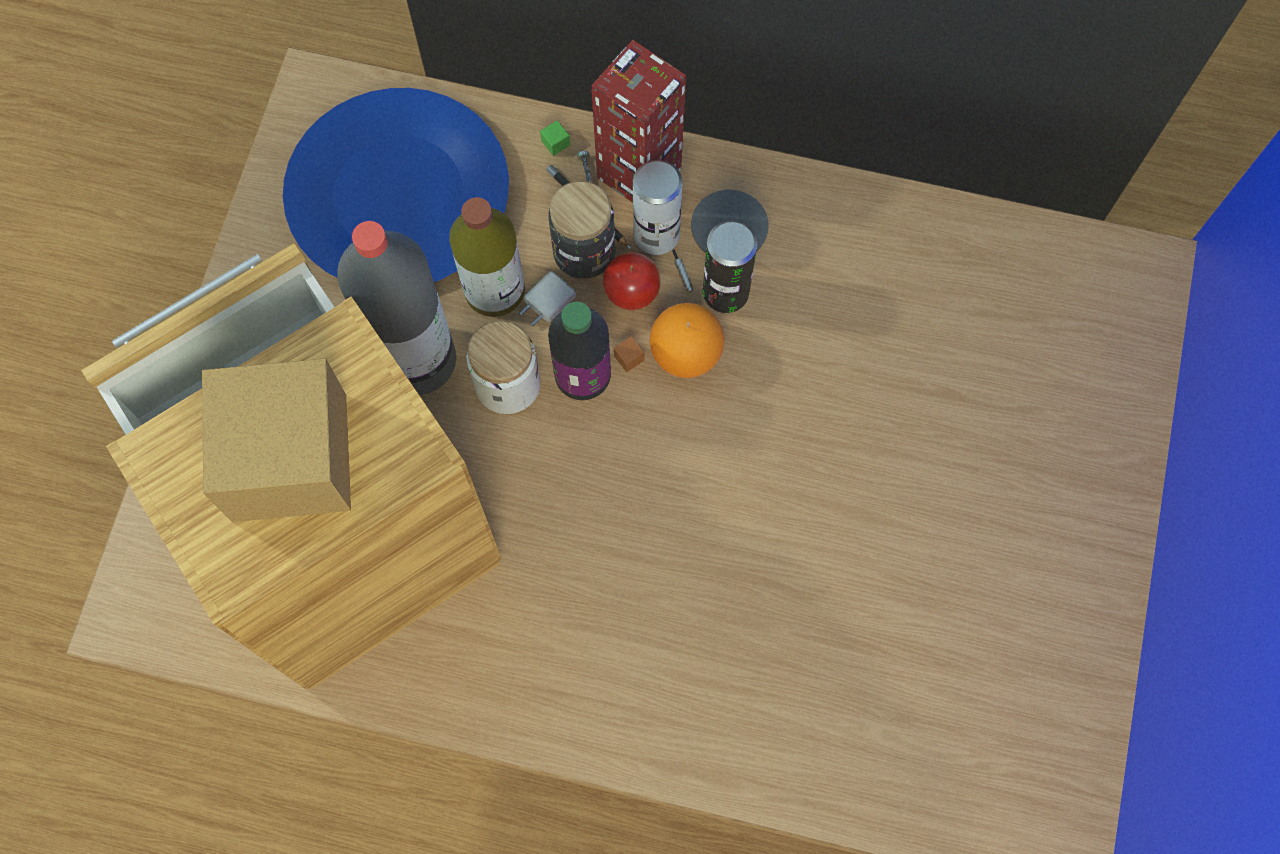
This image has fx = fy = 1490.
**what is distance of the jar at (x=503, y=367) to the camera**
1.55m

**Tell me the distance from the camera to the bottle at (x=487, y=259).**
1.55m

**camera to the block at (x=555, y=138) distance pls**
1.73m

**For the spot at (x=452, y=459) and the plate at (x=391, y=173), whose distance to the camera is larger?**
The plate at (x=391, y=173)

**How far is the spot at (x=811, y=106) from me, looking through this camera?**
2.27m

**How far would I have to move to get from the spot at (x=140, y=571) to the block at (x=555, y=138) in a straight line?**
0.67m

